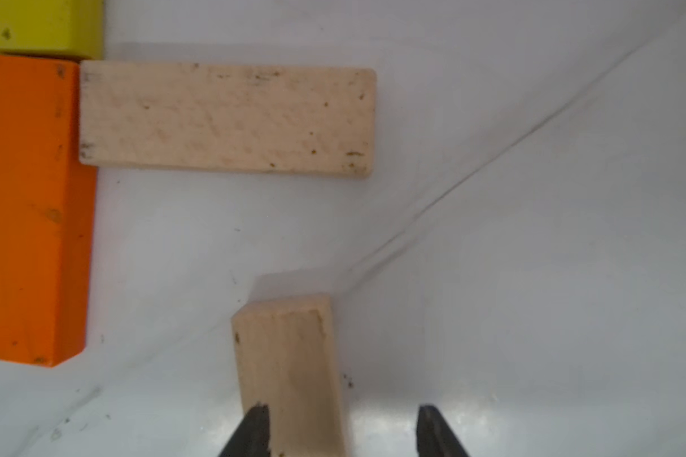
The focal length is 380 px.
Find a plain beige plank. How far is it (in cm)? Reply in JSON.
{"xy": [192, 116], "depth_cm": 11.2}
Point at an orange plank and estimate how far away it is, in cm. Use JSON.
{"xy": [38, 189], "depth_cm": 11.5}
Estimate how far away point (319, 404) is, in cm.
11.1
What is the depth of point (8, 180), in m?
0.115
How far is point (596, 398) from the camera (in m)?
0.120
